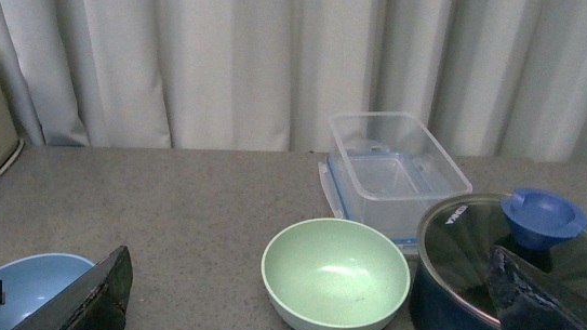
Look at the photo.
Question: Tell me how to nudge the arm so it's aiming right at the green bowl located at [335, 276].
Answer: Right 6.3 cm / down 25.4 cm.

Question: The blue bowl located at [32, 279] - up or down from the gripper's centerline in the wrist image?
Answer: Down.

Question: Lateral shift needed to align the end effector with the blue bowl located at [32, 279]?
Answer: Left 23.1 cm.

Question: Moving forward 41 cm along where it's aimed, does the hand stay short of the blue bowl located at [32, 279]?
Answer: No.

